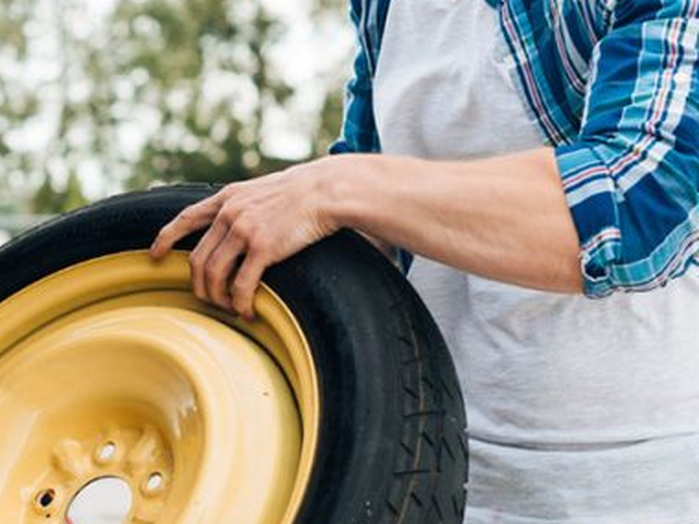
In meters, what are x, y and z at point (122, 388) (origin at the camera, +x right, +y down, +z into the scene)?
(-0.24, 0.13, 2.00)

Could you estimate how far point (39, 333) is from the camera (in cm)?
206

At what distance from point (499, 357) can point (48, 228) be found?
20.3 inches

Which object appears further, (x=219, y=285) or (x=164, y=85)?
(x=164, y=85)

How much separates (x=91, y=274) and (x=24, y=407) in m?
0.16

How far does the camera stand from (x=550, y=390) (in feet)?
6.88

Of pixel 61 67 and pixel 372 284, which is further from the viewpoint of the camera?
pixel 61 67

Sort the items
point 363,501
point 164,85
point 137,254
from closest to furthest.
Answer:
point 363,501
point 137,254
point 164,85

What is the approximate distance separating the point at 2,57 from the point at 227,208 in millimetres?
30494

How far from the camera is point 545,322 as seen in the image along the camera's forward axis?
2095 millimetres

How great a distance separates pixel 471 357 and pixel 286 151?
30603mm

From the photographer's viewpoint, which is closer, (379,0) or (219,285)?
(219,285)

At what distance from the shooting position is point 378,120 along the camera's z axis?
223 centimetres

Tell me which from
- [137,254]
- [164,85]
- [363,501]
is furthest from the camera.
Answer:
[164,85]

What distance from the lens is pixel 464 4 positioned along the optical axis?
2.11 m

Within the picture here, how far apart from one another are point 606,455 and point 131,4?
3053 cm

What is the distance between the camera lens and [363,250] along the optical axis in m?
1.88

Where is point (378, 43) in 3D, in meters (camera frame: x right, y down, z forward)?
(0.04, -0.27, 2.31)

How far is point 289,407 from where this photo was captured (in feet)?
6.04

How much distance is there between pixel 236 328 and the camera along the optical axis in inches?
76.3

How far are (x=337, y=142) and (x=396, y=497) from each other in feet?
2.69

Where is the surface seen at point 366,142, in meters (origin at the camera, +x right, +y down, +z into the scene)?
(0.02, -0.15, 2.39)

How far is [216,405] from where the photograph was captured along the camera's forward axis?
183cm
